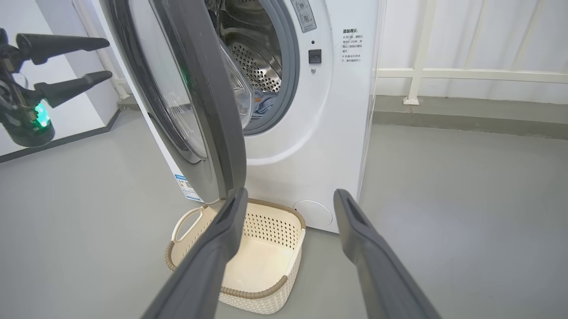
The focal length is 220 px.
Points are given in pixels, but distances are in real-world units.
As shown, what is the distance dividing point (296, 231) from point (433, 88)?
3.236 feet

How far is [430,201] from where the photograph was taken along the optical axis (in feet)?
2.08

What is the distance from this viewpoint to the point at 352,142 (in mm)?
397

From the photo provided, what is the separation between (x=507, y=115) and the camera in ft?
2.88

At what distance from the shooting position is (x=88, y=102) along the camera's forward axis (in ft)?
3.89

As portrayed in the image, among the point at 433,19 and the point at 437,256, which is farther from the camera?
the point at 433,19

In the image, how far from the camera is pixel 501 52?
835 mm

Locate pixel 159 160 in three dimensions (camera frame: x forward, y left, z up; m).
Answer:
(1.011, 0.584, -0.002)

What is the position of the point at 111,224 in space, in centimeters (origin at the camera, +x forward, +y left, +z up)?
(69.7, 56.5, -21.1)

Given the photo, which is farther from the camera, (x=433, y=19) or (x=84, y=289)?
(x=433, y=19)

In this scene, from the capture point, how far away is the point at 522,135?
0.87 m

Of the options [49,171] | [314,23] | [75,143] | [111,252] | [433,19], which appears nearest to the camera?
[314,23]

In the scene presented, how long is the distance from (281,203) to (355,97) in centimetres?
32.5

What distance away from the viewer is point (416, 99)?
3.196 feet

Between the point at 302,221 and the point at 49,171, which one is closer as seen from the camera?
the point at 302,221

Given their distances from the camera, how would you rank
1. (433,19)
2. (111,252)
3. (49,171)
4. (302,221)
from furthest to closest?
(49,171), (433,19), (111,252), (302,221)

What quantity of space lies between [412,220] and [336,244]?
0.23 metres

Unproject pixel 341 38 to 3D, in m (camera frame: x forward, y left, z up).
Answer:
(0.313, -0.082, 0.176)

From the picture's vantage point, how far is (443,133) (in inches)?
37.42

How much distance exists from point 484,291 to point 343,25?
56.8 centimetres

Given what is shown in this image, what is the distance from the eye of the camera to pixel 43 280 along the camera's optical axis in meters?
0.55

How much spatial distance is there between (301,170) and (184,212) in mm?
454

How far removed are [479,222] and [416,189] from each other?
171mm
